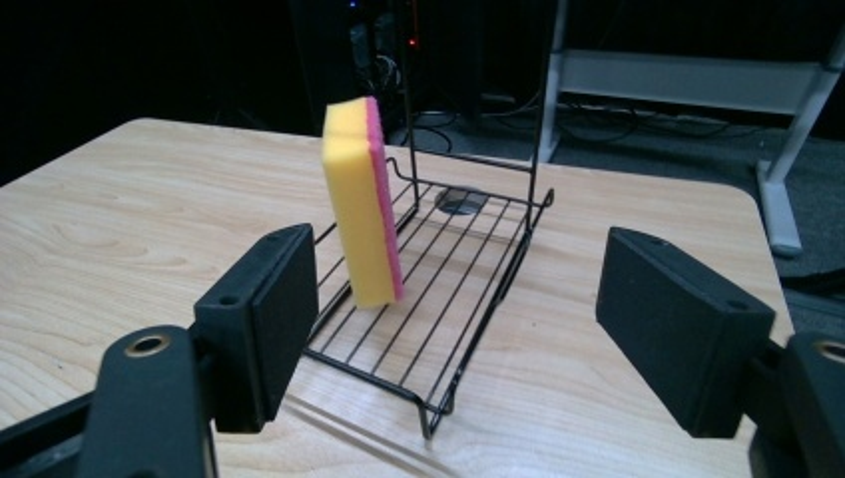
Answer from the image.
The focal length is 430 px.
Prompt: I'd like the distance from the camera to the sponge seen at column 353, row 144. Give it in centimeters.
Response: about 21.3 cm

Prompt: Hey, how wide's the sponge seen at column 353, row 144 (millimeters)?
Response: about 30 mm

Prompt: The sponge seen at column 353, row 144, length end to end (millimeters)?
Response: about 122 mm

